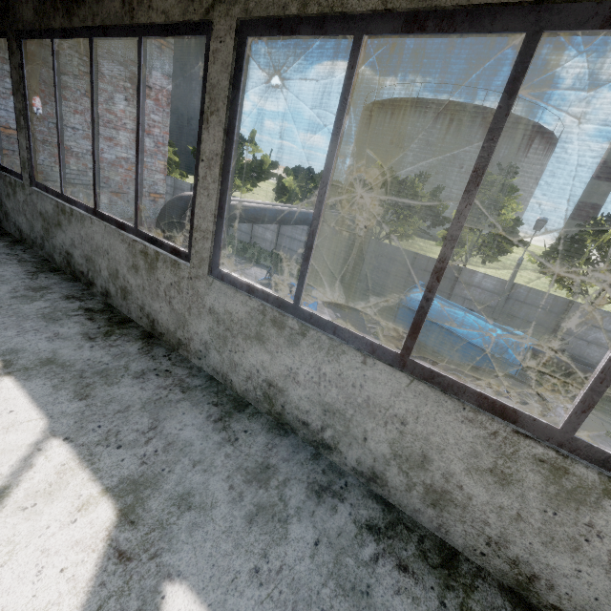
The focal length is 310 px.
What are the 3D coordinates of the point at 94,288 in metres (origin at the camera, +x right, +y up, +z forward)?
(-2.27, 0.18, 3.30)

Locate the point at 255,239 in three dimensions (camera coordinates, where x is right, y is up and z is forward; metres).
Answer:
(-4.56, 6.04, 27.80)

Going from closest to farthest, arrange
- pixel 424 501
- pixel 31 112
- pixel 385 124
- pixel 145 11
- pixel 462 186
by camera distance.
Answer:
pixel 424 501, pixel 145 11, pixel 31 112, pixel 462 186, pixel 385 124

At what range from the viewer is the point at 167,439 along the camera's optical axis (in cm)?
184

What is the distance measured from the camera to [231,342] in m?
2.28

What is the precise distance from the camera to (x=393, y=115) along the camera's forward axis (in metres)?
77.8

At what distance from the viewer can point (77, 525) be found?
1.34 metres

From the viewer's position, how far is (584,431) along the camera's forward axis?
1178 cm

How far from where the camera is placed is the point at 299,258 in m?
25.7

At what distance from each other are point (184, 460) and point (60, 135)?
11.4 ft

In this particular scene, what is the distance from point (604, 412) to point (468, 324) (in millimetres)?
7691

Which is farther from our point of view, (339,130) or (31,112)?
(31,112)

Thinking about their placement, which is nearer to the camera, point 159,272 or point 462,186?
point 159,272

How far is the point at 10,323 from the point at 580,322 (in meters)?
22.4

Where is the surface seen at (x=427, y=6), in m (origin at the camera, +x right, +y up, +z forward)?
(0.49, 1.21, 1.24)

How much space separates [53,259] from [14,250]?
62 cm

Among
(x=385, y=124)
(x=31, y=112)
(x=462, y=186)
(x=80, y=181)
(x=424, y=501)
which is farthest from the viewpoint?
(x=385, y=124)

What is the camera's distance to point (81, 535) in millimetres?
1314

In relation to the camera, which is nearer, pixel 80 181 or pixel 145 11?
pixel 145 11

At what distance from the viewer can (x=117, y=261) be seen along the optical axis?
293 cm

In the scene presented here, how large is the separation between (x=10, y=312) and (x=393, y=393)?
322cm

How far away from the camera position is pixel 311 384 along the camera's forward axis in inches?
76.4

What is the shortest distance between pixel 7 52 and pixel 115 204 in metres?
3.06
